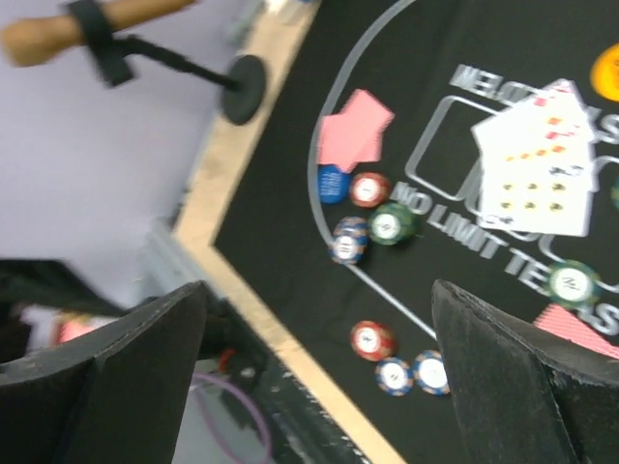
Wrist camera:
Depth comparison of point (6, 130) and point (524, 288): the farther is point (6, 130).
From the lens, point (165, 65) is about 567 millimetres away.
The distance between the lens and point (446, 199) is 428 millimetres.
The camera sees point (249, 390) at a depth of 590 millimetres.
In this photo, of point (583, 354) and point (237, 375), the one closer to the camera is point (583, 354).
The distance from point (237, 375) to point (583, 354) is 576 millimetres.
